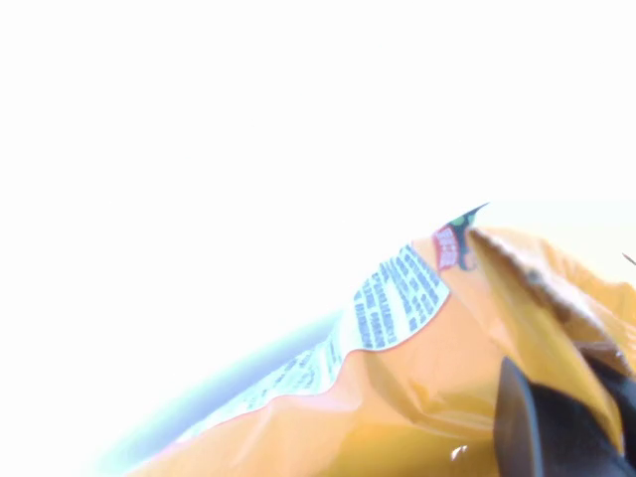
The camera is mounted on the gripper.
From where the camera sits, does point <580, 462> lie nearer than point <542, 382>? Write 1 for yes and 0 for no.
1
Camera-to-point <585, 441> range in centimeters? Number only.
8
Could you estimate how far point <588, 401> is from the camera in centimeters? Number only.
10
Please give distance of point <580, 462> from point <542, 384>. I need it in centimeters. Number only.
2
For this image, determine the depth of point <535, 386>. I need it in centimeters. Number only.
10
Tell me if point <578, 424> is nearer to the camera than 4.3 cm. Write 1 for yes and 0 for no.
0
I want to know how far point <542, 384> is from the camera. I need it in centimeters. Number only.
10
